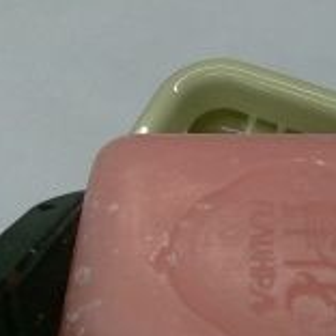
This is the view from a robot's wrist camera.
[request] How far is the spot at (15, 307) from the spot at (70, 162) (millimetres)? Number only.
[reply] 111
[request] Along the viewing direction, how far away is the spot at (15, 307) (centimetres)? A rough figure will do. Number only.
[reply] 7
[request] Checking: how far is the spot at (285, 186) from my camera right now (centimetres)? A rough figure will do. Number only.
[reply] 8
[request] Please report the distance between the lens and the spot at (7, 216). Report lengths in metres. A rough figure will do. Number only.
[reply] 0.17
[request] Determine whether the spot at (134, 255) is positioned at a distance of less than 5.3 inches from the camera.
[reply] Yes.
